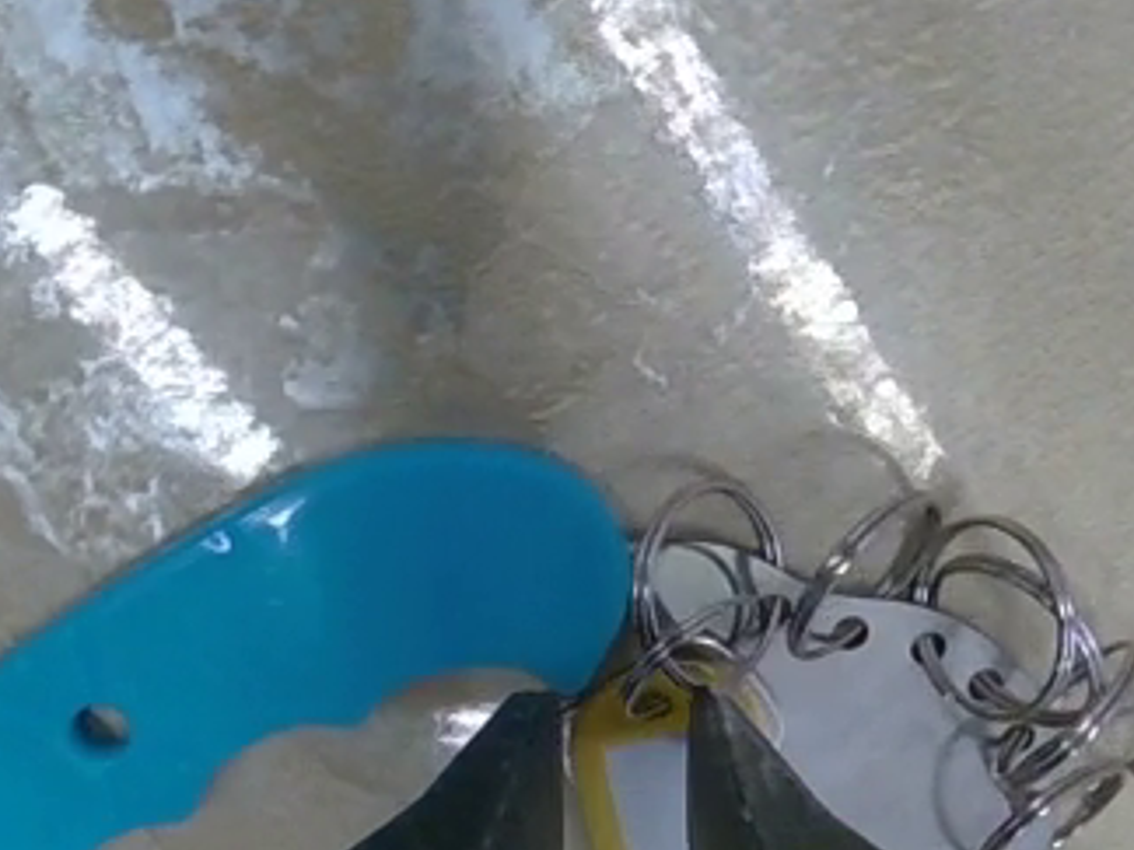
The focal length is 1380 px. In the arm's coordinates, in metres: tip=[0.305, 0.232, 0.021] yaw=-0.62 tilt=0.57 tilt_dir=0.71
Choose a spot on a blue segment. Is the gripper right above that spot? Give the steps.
Blue segment: at (390, 568)
Where the gripper would land: (611, 693)
Offset right in the picture ≈ -0.024 m
Offset up in the picture ≈ 0.016 m
Picture right, in the arm's axes = (cos(yaw), sin(yaw)) = (cos(-0.62), sin(-0.62)) = (0.814, -0.581)
Picture up, in the arm's axes = (-sin(yaw), cos(yaw)) = (0.581, 0.814)
Move = offset right · picture right + offset up · picture up = -0.024 · (0.814, -0.581) + 0.016 · (0.581, 0.814) = (-0.010, 0.027) m
New position = tip + move = (0.305, 0.232) + (-0.010, 0.027) = (0.295, 0.259) m
Length of the move = √((-0.010)² + 0.027²) = 0.029 m
Lined up (within 0.02 m)? 0.029 ≥ 0.02, so no
